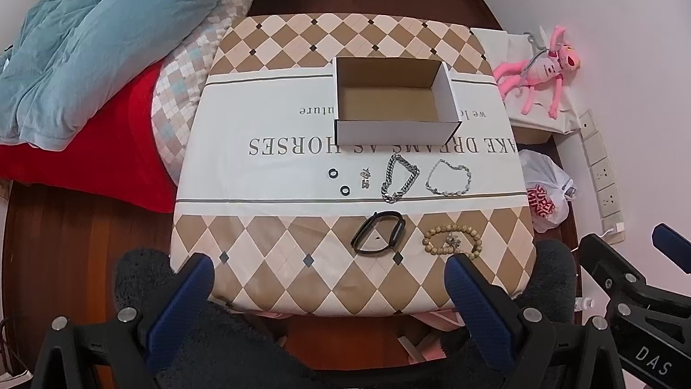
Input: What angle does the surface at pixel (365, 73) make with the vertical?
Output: 3 degrees
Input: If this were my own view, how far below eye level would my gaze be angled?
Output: 73 degrees
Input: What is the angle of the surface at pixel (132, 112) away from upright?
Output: 58 degrees
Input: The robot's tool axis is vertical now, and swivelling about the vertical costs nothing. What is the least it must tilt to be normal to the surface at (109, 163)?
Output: 74 degrees
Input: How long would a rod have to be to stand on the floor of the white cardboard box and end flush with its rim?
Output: 7 centimeters
